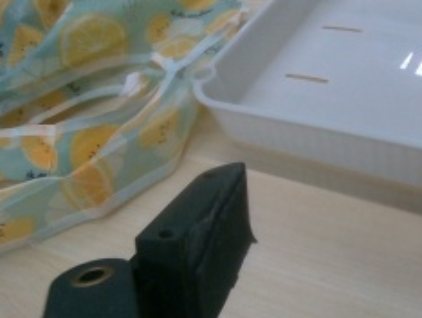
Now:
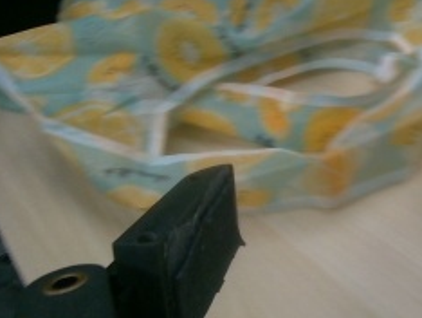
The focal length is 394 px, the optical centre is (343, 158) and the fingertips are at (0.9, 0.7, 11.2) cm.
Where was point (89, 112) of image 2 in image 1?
out of view
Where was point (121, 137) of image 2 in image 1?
out of view
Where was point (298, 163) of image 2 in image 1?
[49, 184]
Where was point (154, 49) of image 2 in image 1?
out of view
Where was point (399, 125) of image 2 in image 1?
[146, 128]
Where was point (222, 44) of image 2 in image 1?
out of view
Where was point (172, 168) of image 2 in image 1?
out of view
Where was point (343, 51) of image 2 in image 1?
[112, 78]
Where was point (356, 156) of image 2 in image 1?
[108, 164]
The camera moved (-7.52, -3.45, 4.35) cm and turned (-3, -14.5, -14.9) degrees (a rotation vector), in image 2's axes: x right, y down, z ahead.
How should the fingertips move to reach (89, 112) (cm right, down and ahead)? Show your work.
In image 1: out of view, so can't triangulate
Depth by eye ~ 25.2 cm
Right of the camera ~ -16.5 cm
Down from the camera ~ -3.0 cm
From the fingertips = (right, down, depth) - fingertips = (-16.5, -3.0, 25.2) - (0.9, 0.7, 11.2) = (-17.4, -3.7, 14.0) cm
Between the fingers? no
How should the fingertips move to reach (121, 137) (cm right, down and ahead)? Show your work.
In image 1: out of view, so can't triangulate
Depth by eye ~ 24.7 cm
Right of the camera ~ -14.1 cm
Down from the camera ~ -1.3 cm
From the fingertips = (right, down, depth) - fingertips = (-14.1, -1.3, 24.7) - (0.9, 0.7, 11.2) = (-15.0, -2.0, 13.5) cm
Between the fingers? no
